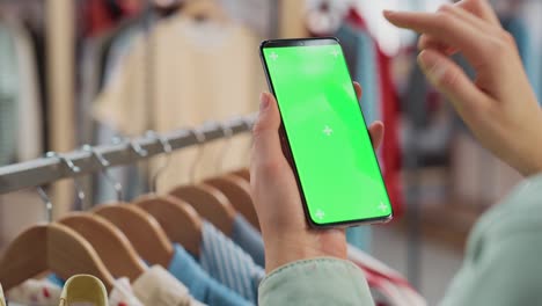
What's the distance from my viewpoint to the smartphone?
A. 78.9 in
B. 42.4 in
B
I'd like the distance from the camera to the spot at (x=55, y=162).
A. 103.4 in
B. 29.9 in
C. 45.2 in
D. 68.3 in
C
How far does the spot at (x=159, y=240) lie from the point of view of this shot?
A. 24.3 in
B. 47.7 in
B
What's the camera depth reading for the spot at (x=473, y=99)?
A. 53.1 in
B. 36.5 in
B
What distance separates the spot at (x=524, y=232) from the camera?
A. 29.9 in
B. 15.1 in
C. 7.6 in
A
